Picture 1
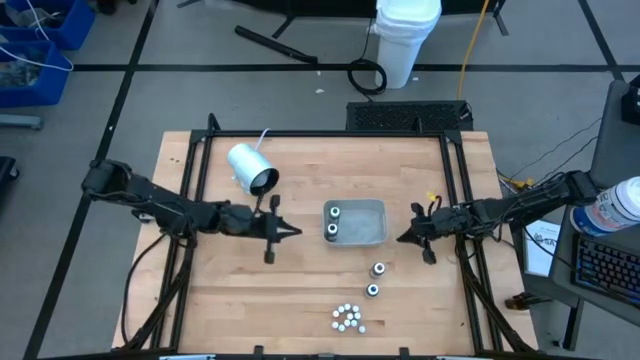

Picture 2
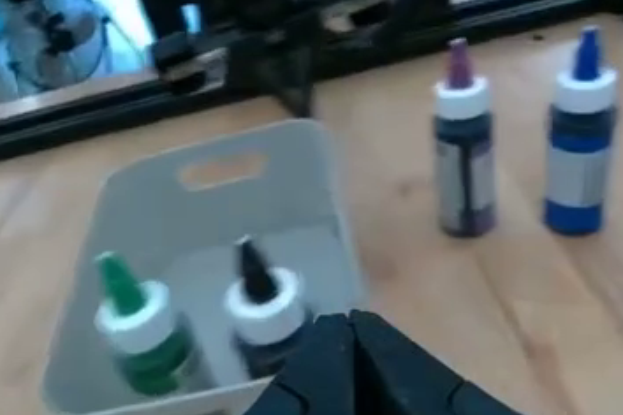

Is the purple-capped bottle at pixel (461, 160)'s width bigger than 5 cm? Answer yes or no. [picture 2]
No

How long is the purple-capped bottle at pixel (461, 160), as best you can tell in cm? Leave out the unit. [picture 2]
11.7

